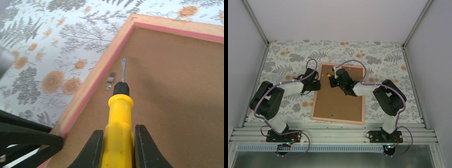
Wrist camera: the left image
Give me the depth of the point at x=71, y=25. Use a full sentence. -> Looking through the camera, the point at x=71, y=25 is about 291 mm away.
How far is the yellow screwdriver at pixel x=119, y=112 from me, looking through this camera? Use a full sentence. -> The yellow screwdriver at pixel x=119, y=112 has a depth from the camera of 101 mm.
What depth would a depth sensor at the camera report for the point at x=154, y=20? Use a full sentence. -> From the viewpoint of this photo, the point at x=154, y=20 is 205 mm away.
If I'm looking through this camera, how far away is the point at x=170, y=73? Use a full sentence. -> The distance from the camera to the point at x=170, y=73 is 169 mm.
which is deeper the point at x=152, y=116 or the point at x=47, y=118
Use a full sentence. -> As for the point at x=152, y=116 and the point at x=47, y=118, the farther away is the point at x=47, y=118.
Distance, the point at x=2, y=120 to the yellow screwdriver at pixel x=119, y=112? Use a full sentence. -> A straight line from the point at x=2, y=120 to the yellow screwdriver at pixel x=119, y=112 would be 120 mm long.
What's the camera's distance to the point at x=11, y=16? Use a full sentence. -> Looking through the camera, the point at x=11, y=16 is about 406 mm away.
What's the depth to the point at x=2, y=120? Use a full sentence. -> The point at x=2, y=120 appears at a camera distance of 142 mm.
